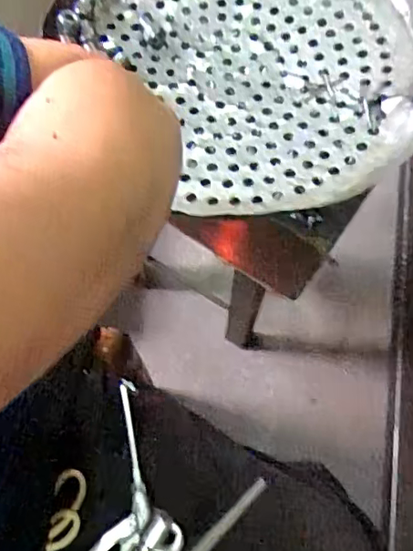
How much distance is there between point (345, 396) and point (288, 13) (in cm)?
61.2

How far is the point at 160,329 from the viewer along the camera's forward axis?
3.323 feet

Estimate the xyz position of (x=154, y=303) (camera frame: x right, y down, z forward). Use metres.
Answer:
(-0.096, 0.052, 1.007)

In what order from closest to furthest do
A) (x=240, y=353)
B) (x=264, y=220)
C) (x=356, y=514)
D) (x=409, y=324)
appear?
(x=264, y=220), (x=356, y=514), (x=409, y=324), (x=240, y=353)

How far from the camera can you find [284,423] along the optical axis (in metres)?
0.968

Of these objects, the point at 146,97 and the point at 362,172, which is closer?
the point at 146,97

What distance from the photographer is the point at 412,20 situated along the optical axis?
0.584 m

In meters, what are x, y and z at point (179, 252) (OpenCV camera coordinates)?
(-0.047, -0.039, 0.929)

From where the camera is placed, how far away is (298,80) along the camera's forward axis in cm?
57.9

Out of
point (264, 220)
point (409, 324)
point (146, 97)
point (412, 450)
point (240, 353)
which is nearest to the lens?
point (146, 97)

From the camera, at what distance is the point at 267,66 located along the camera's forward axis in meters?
0.584

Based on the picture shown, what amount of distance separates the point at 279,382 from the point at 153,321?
0.253m

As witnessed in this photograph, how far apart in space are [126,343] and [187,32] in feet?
1.184

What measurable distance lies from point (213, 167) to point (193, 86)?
10.4 cm

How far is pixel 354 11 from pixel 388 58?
71 mm

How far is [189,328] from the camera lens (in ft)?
3.305

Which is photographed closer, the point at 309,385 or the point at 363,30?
the point at 363,30

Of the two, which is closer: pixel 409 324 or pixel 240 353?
pixel 409 324

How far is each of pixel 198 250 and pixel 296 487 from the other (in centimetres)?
46.1

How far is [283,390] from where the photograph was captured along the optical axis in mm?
980

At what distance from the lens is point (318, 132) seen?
0.543 meters

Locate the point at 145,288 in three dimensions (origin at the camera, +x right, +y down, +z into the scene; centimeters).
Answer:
(-11.3, 2.4, 101.0)

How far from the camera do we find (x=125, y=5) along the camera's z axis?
59.1 cm
